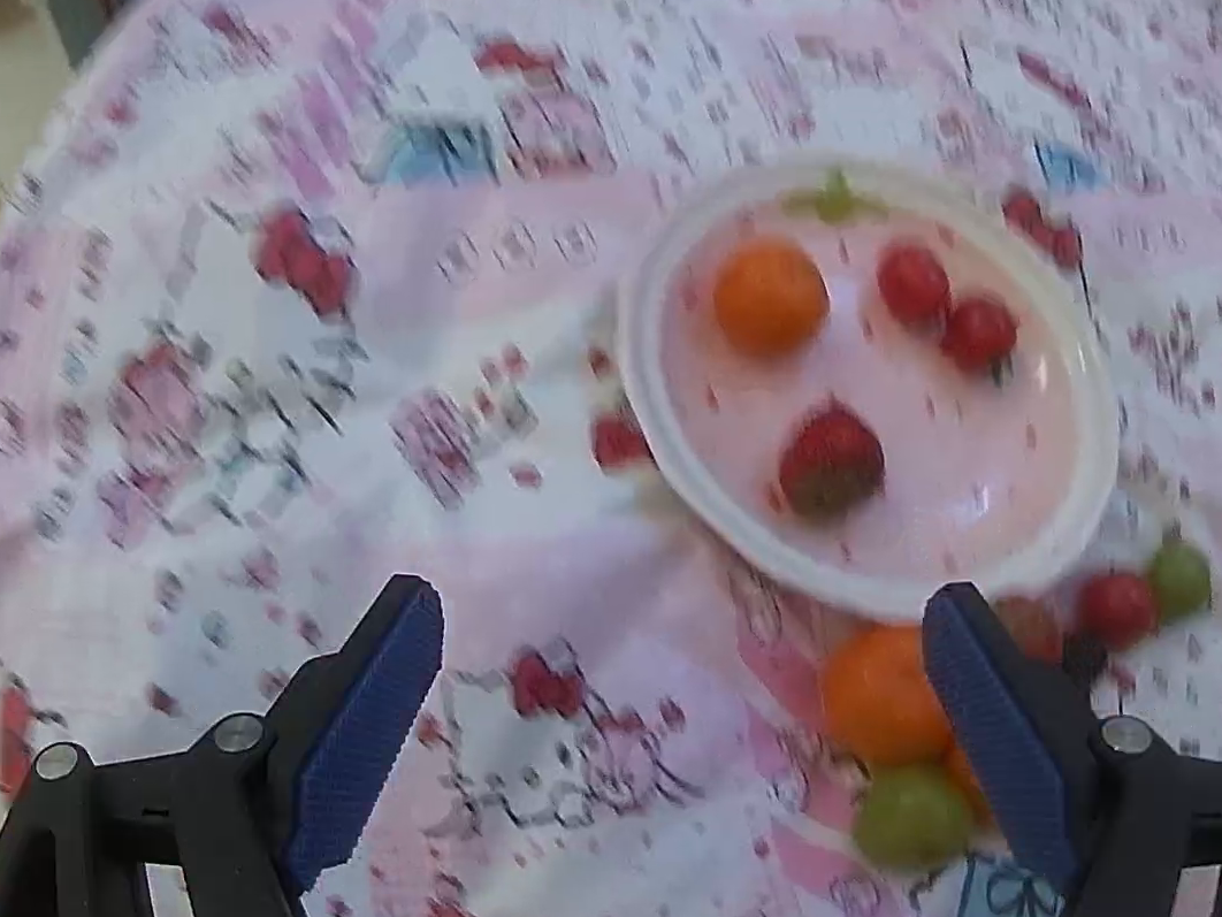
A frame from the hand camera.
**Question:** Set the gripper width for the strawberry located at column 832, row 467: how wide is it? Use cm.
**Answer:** Something like 3.6 cm.

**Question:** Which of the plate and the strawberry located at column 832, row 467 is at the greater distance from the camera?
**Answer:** The plate, I'd say.

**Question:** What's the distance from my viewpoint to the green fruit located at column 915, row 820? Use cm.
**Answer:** 15.2 cm, roughly.

